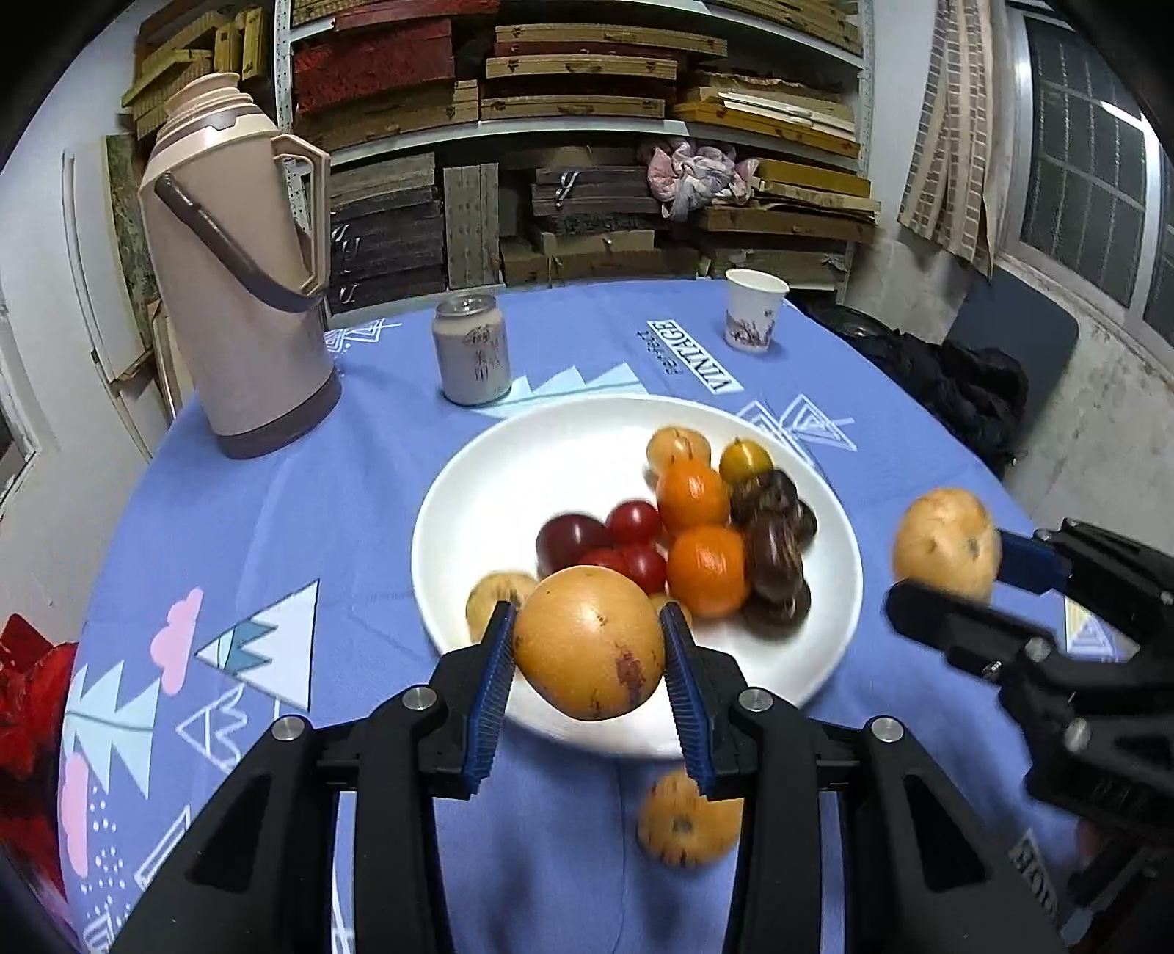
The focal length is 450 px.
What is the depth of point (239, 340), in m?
0.29
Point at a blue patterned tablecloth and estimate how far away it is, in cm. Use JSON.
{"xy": [293, 514], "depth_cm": 29.9}
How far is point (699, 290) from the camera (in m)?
0.62
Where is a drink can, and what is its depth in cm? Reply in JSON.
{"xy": [471, 348], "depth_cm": 35.5}
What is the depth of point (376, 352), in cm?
47.6
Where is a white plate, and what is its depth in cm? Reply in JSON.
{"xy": [483, 505], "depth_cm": 28.3}
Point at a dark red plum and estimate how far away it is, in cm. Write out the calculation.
Position in the image: (569, 539)
Edge pixels: (536, 551), (604, 526)
Apparent size = sqrt((604 - 536)^2 + (551 - 526)^2) = 72 px
True size ≈ 3.7 cm
Distance = focal length * true size / apparent size = 450 * 3.7 / 72 = 23.1 cm
